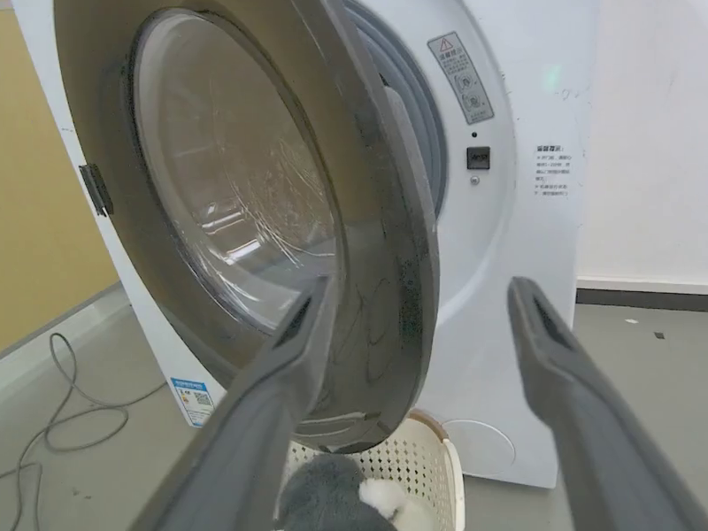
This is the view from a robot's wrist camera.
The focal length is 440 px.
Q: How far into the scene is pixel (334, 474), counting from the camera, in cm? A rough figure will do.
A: 58 cm
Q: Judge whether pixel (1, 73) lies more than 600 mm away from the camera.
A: yep
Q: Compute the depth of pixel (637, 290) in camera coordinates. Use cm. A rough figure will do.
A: 89 cm
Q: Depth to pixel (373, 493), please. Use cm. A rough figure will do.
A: 57 cm
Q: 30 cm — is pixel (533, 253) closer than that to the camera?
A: nope
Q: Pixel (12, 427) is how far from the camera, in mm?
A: 957 mm
